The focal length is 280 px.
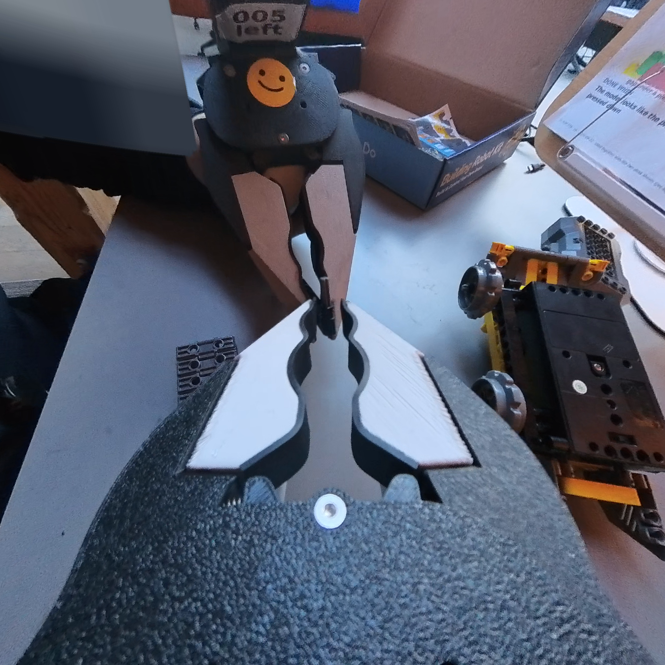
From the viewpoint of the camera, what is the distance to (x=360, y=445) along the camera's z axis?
7.3 cm

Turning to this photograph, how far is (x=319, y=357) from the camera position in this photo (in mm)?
204

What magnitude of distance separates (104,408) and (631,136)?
0.46 metres

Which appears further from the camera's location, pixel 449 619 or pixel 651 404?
pixel 651 404

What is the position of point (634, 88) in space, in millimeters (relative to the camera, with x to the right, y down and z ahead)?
(262, -211, 242)

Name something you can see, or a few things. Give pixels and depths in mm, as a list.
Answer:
- beam (325, 309): 159 mm
- clipboard (611, 100): 258 mm

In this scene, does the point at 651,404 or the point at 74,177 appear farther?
the point at 74,177

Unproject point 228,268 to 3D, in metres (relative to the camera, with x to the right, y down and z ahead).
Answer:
(-0.091, -0.056, 0.243)

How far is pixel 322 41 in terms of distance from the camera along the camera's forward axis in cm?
56.7

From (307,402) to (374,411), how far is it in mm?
114

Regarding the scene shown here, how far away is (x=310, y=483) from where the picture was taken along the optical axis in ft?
0.52

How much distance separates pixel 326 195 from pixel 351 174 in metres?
0.02

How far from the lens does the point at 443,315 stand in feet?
0.78

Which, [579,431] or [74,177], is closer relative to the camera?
[579,431]

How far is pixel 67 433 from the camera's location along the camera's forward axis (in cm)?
16.0

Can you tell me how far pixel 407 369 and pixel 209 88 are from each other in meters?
0.17

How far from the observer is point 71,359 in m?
0.18

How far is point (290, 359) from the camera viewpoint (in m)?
0.10
